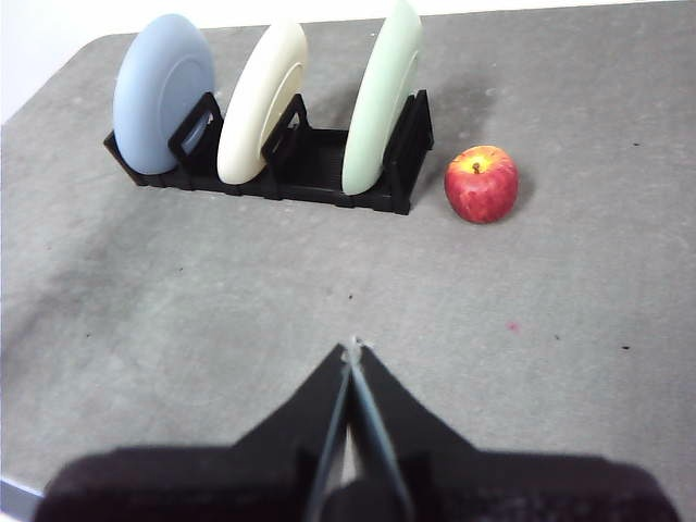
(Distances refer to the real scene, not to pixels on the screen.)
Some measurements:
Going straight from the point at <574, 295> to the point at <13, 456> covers 55.6 centimeters.
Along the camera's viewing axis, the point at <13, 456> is 47.8 centimeters out.
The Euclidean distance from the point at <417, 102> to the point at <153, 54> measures 28.3 centimeters.
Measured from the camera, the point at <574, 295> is 43.9 centimeters away.
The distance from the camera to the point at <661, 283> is 42.7 centimeters.
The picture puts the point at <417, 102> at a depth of 53.1 centimeters.
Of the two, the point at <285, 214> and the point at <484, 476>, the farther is the point at <285, 214>.
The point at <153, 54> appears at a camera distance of 51.9 centimeters.
